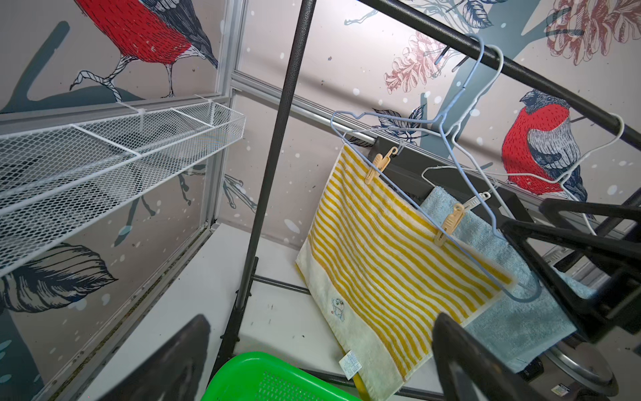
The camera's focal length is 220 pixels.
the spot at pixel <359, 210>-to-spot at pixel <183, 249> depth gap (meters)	0.228
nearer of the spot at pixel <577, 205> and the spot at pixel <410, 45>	spot at pixel <577, 205>
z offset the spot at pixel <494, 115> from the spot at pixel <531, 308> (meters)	0.177
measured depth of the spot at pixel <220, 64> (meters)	0.544
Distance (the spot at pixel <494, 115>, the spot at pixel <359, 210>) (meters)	0.470
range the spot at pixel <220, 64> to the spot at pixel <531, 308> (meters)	0.804
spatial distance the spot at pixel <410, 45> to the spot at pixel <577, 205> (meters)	0.472
